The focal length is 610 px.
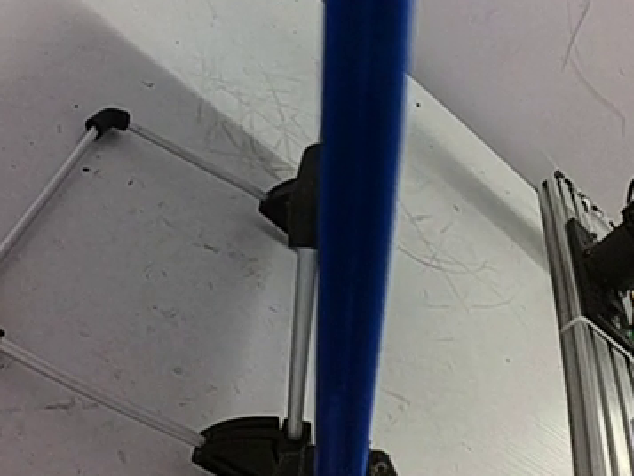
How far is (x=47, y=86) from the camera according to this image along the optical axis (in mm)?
288

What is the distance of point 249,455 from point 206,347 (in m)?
0.059

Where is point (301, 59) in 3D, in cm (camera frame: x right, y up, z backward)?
(-1.5, 15.8, -52.1)

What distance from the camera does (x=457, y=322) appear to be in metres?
0.399

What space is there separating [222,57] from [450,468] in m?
0.319

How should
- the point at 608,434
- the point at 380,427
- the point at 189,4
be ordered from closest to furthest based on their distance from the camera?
1. the point at 380,427
2. the point at 608,434
3. the point at 189,4

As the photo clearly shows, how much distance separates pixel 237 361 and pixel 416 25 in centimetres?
55.7

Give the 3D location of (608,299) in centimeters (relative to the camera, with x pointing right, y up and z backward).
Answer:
(28.8, -6.7, -55.4)

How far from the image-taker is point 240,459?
20.9cm

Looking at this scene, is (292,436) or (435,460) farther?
(435,460)

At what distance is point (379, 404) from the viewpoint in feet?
0.982

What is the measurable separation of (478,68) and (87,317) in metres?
0.606

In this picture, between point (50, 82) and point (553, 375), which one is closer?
point (50, 82)

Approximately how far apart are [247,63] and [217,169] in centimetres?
14.7

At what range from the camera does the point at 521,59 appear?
68.5 centimetres

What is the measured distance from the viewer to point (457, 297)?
421mm

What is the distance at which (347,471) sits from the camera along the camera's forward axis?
0.211ft

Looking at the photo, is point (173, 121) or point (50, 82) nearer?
point (50, 82)

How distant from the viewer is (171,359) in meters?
0.239

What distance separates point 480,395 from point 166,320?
207 mm

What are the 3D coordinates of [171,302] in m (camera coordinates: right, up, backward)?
(-0.063, -0.029, -0.258)

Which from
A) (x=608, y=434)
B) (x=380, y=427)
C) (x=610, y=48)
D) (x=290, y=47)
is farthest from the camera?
(x=610, y=48)

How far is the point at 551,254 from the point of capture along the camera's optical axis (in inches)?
24.19
